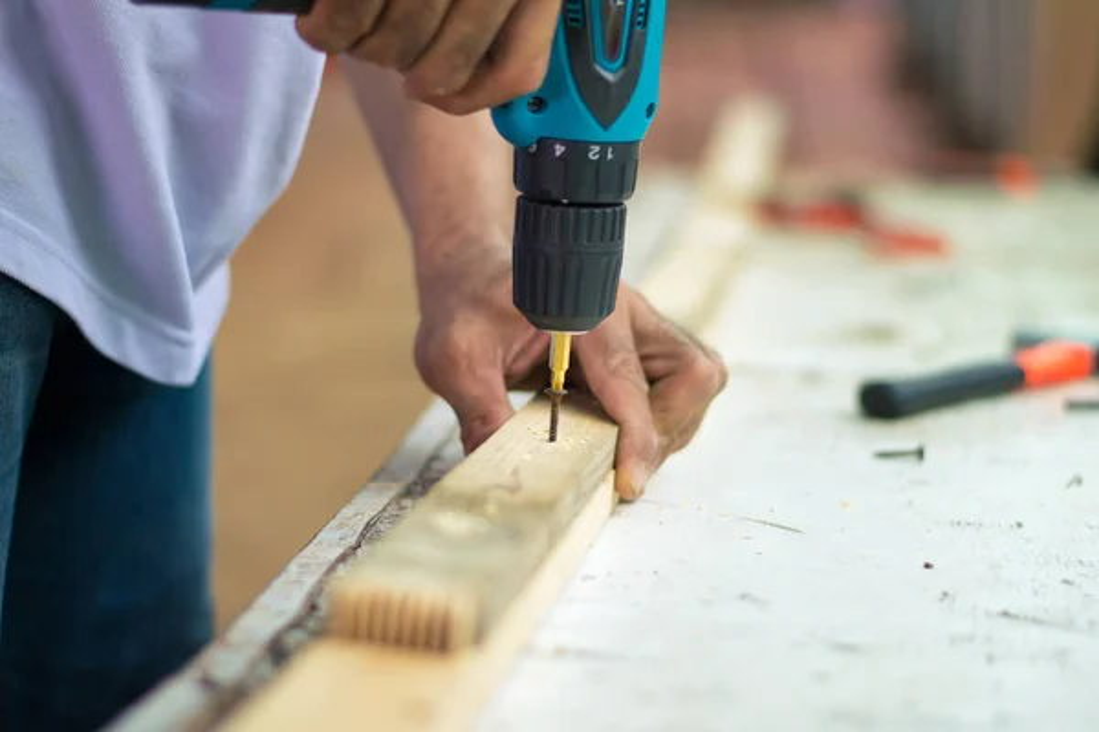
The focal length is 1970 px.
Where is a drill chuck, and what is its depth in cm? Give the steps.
Pixel: (570, 231)
Edge pixels: (559, 332), (581, 145)
Span in pixels = √((581 − 559)² + (332 − 145)²) = 188 px
Actual span ≈ 7.3 cm
Distance from the camera = focal length × actual span / span in pixels = 1970 × 7.3 / 188 = 76.5 cm
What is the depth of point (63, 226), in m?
0.785
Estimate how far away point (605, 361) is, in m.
0.844
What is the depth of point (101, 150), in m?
0.795
